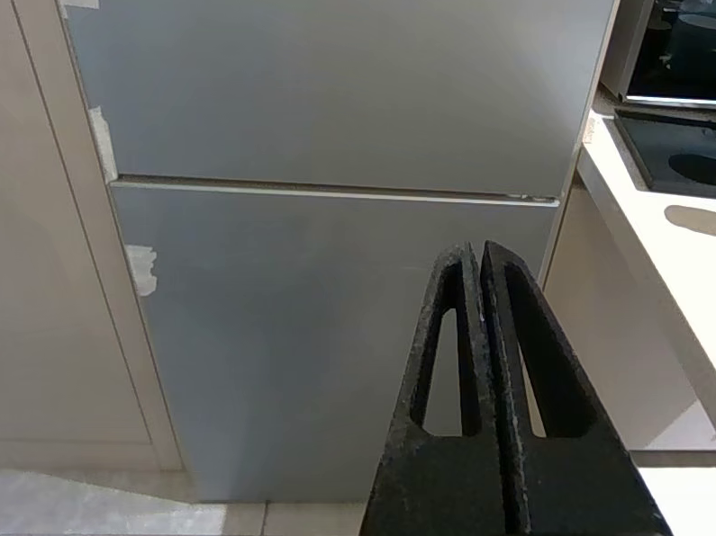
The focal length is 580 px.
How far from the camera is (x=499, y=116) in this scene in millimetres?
726

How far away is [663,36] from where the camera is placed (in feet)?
2.82

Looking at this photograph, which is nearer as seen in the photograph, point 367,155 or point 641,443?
point 367,155

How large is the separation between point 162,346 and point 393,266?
41.6 centimetres

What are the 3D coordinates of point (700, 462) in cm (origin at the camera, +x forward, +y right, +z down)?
(133.7, 84.4, 48.1)

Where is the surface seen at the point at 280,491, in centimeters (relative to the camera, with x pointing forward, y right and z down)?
(128.2, -16.3, 48.2)

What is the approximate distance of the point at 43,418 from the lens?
4.229ft

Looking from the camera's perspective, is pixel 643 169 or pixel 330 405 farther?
pixel 330 405

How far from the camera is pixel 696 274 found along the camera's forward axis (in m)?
0.57

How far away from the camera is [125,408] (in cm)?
125.6

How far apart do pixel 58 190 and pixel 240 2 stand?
455mm

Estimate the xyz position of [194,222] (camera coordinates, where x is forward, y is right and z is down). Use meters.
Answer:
(0.852, -0.223, -0.064)

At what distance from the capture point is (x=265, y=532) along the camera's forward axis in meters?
1.26

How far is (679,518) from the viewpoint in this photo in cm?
122.4

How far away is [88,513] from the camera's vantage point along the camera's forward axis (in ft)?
4.30

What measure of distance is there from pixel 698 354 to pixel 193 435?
0.94 metres

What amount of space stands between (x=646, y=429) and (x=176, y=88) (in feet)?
3.74

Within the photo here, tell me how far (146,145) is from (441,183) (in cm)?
38.4

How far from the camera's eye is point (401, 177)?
0.79m

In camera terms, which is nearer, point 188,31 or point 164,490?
point 188,31

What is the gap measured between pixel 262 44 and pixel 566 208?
500mm
